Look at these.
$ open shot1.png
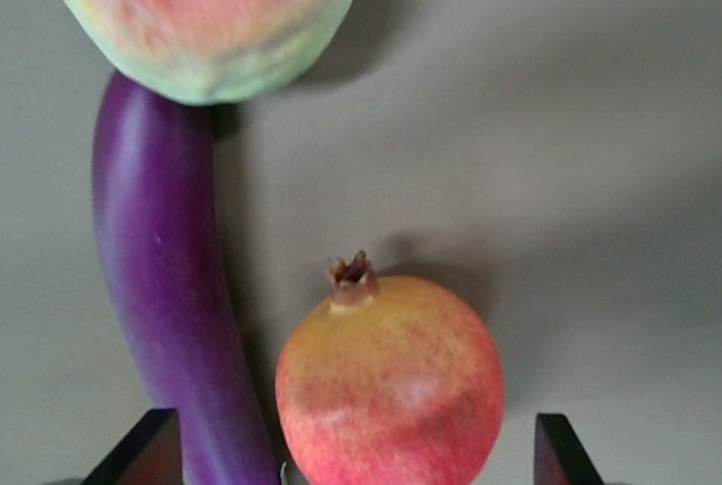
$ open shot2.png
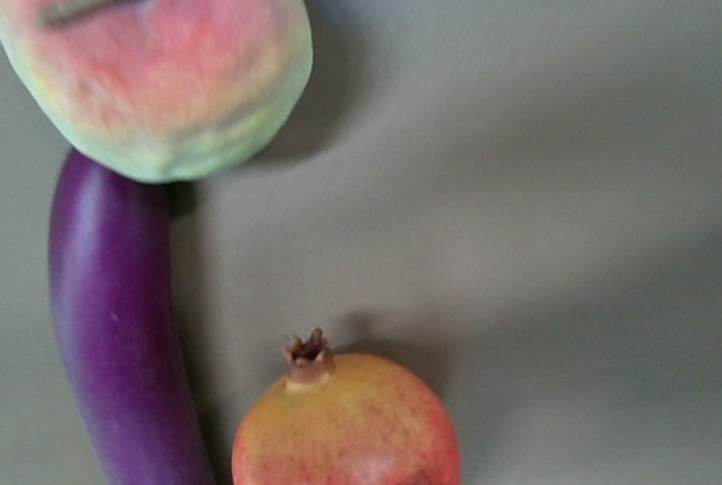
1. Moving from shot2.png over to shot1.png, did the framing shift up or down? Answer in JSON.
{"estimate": "down"}
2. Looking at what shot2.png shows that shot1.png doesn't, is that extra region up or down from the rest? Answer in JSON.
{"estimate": "up"}
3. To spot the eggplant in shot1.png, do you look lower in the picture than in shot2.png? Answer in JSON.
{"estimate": "no"}
